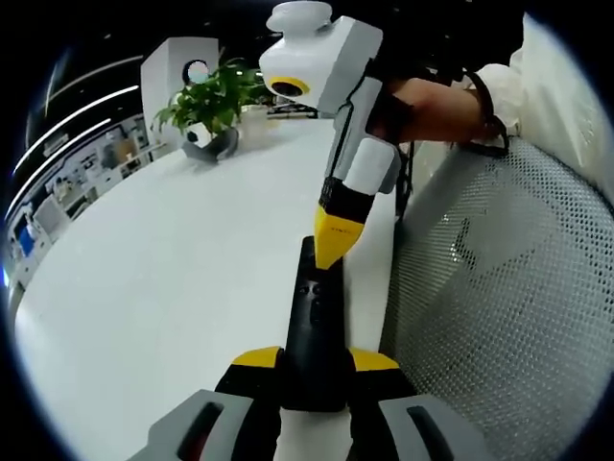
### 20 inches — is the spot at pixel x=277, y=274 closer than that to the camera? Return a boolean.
true

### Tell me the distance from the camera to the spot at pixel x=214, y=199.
11.8 inches

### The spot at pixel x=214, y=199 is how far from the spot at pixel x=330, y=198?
10.3 inches

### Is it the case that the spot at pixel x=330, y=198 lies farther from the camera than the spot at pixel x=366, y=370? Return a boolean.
true

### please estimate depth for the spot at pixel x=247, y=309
5.9 inches

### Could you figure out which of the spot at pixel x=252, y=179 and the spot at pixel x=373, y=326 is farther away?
the spot at pixel x=252, y=179

